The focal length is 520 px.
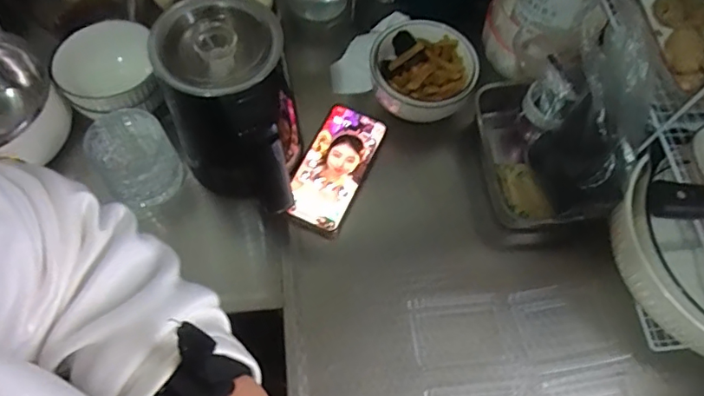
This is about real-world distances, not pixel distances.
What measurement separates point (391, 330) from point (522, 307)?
0.146 metres

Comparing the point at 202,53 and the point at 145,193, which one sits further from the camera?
the point at 145,193

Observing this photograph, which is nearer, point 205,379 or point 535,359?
point 205,379

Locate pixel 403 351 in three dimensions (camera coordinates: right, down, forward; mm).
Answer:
(53, 156, 527)

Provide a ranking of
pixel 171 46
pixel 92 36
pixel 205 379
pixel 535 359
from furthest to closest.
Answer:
1. pixel 92 36
2. pixel 535 359
3. pixel 171 46
4. pixel 205 379

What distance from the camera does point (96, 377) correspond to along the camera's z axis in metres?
0.270

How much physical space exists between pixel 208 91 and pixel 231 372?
0.258 meters

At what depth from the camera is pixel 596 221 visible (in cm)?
57.0

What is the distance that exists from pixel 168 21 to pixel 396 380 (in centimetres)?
41.1

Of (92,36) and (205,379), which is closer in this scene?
(205,379)

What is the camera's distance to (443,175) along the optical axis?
109.8cm

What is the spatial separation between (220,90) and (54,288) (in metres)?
0.227

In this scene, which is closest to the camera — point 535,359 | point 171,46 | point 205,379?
point 205,379

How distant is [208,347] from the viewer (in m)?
0.243

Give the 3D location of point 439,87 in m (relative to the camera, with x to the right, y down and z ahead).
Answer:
(0.102, -0.130, 0.607)

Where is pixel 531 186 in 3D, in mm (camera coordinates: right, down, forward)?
(207, -14, 598)

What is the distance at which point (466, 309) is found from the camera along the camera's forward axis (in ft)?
1.819

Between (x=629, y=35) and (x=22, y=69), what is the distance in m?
0.659

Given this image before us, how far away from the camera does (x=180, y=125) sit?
0.568 m

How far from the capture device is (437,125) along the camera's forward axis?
68.5cm

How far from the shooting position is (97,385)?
270 millimetres

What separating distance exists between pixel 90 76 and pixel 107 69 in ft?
0.075

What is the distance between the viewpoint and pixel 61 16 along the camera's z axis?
0.703 meters
